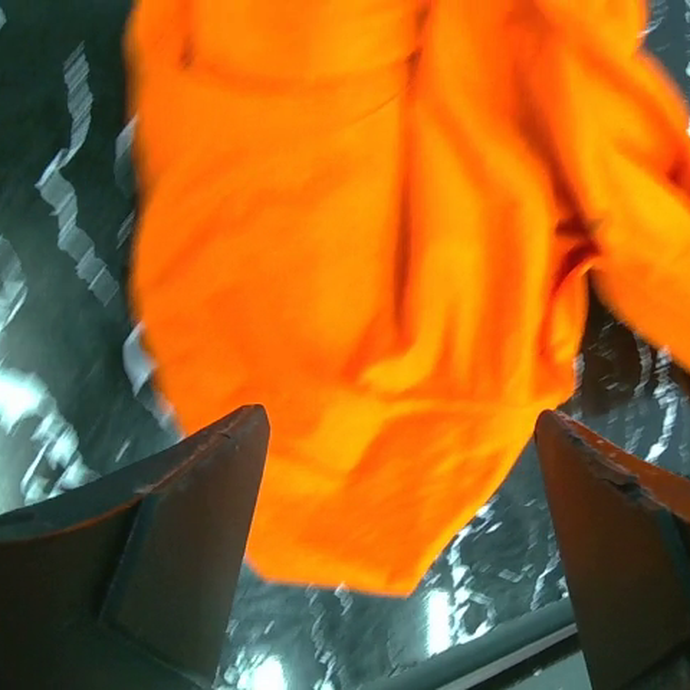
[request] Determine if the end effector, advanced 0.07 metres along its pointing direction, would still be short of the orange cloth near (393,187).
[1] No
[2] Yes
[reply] 2
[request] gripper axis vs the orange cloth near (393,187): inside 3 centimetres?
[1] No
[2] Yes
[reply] 2
